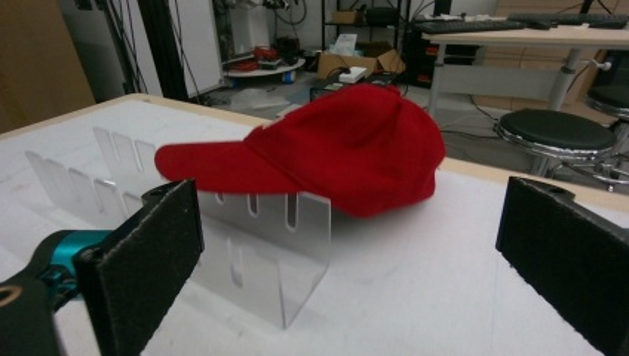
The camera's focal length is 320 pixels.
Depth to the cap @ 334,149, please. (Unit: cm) 27.1 centimeters
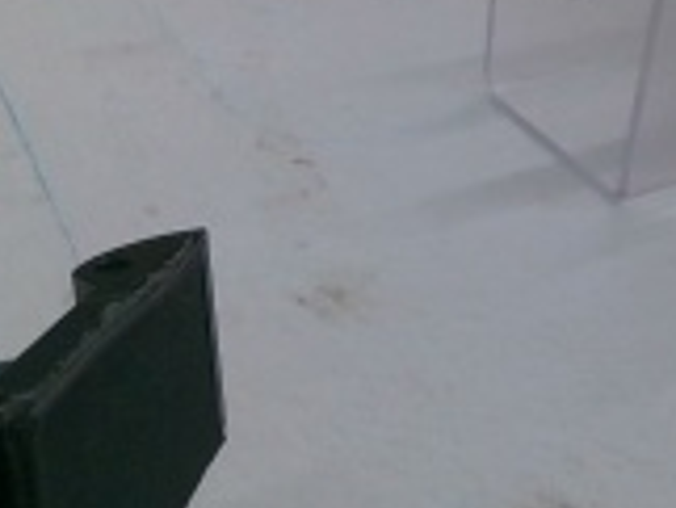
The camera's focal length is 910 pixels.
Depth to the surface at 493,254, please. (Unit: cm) 21.3 centimeters
